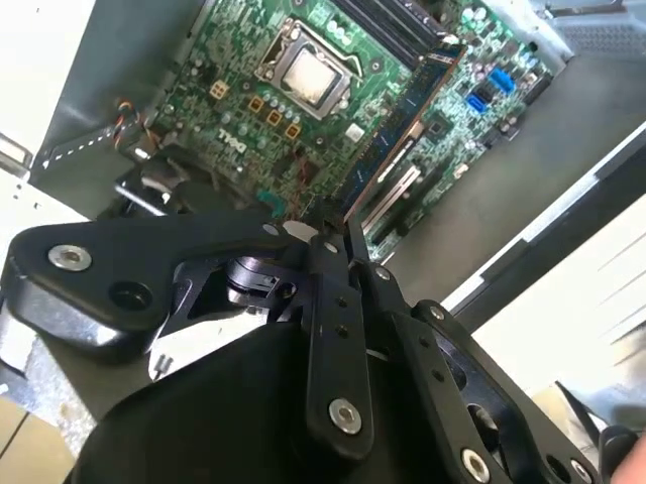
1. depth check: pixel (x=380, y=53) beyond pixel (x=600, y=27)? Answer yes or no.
Yes
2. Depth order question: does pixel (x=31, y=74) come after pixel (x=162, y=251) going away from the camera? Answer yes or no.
Yes
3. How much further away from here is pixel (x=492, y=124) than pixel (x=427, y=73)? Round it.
About 19 centimeters
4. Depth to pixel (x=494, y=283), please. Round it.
About 23 centimeters
